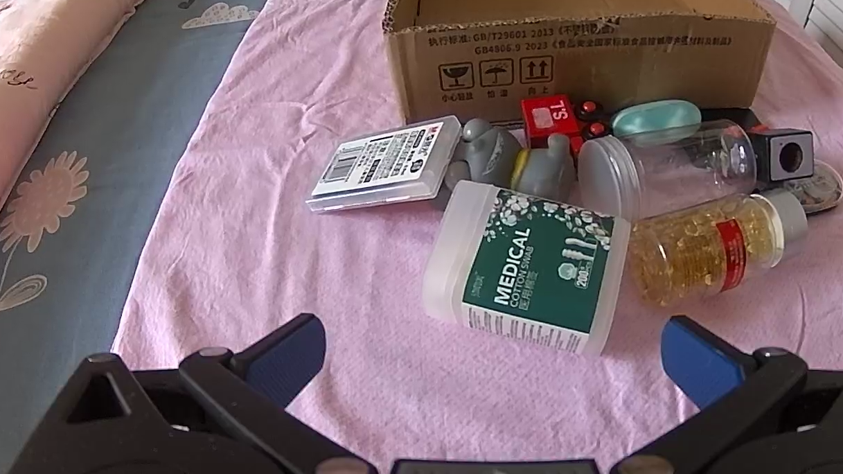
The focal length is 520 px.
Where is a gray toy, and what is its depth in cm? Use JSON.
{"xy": [490, 154], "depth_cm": 26.3}
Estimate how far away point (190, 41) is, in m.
0.61
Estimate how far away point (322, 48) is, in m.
0.41
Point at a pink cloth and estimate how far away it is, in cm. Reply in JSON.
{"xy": [236, 258], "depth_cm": 26.8}
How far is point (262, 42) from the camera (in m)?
0.42
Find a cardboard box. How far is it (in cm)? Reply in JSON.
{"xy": [474, 36], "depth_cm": 28.3}
